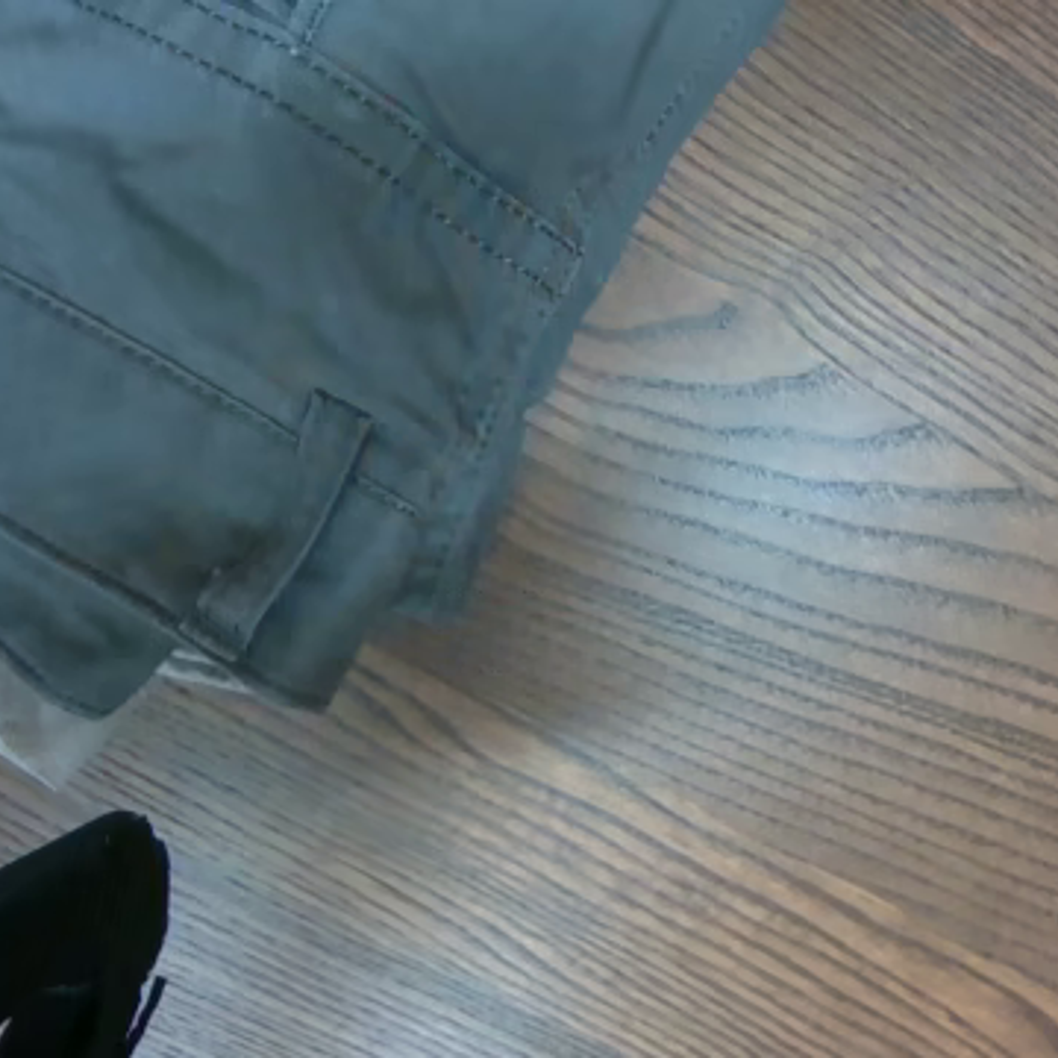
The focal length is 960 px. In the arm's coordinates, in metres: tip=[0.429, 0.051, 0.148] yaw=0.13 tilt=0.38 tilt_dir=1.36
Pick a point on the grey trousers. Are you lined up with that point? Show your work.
Grey trousers: pixel (145, 263)
Where the gripper would land: (543, 600)
Offset right in the picture ~ -0.068 m
Offset up in the picture ~ 0.070 m
Picture right, in the arm's axes = (cos(yaw), sin(yaw)) = (cos(0.13), sin(0.13)) = (0.992, 0.130)
Picture up, in the arm's axes = (-sin(yaw), cos(yaw)) = (-0.130, 0.992)
Move = offset right * picture right + offset up * picture up = -0.068 * (0.992, 0.130) + 0.070 * (-0.130, 0.992) = (-0.077, 0.061) m
Target = tip + move = (0.429, 0.051) + (-0.077, 0.061) = (0.352, 0.112) m
Distance to move = sqrt((-0.077)**2 + 0.061**2) = 0.098 m
Lined up (within 0.02 m)? 0.098 >= 0.02, so no
